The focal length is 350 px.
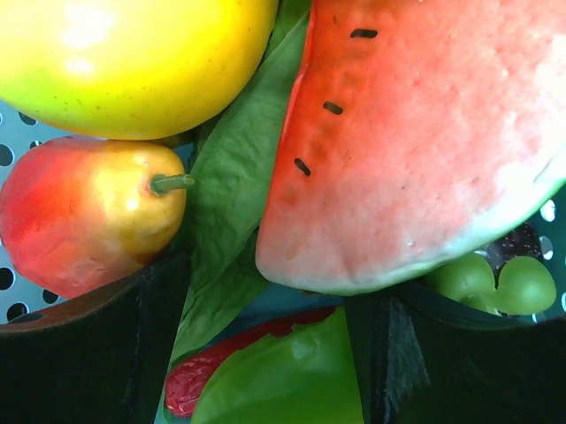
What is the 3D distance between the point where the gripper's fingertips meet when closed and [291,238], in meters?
0.059

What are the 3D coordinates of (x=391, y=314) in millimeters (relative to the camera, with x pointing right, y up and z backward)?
(28, -26, -91)

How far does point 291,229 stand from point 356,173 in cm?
2.4

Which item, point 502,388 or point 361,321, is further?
point 361,321

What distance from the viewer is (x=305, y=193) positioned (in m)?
0.088

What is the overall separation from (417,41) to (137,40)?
5.9cm

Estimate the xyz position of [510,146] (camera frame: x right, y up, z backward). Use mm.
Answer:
(43, 13, -66)

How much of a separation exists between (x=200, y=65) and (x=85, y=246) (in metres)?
0.064

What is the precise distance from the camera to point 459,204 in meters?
0.070

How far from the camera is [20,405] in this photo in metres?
0.055

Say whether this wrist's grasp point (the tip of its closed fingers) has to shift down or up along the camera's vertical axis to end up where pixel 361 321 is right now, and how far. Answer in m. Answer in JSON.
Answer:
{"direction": "down", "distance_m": 0.020}

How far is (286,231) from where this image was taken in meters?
0.092

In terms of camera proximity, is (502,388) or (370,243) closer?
(502,388)

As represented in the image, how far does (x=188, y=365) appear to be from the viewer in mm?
144

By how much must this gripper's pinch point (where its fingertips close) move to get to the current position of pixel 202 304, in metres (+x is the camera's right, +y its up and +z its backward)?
(-0.023, -0.018, 0.014)

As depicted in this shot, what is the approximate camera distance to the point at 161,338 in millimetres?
114

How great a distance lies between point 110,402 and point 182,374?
0.220ft

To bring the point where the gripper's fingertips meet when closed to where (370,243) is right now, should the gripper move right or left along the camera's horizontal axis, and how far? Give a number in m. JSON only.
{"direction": "right", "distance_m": 0.028}

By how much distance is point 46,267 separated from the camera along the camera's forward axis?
0.108m

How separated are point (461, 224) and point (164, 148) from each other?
0.289ft

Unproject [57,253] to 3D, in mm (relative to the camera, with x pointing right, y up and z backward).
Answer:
(-70, -12, -106)

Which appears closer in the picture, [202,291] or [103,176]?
[103,176]

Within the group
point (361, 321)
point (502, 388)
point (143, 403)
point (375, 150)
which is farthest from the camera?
point (361, 321)

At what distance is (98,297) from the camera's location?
0.088 metres

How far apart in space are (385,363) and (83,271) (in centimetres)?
9.5

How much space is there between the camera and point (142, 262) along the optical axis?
11.2 cm

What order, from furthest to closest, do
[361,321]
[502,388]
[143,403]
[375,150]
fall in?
[361,321] → [143,403] → [375,150] → [502,388]
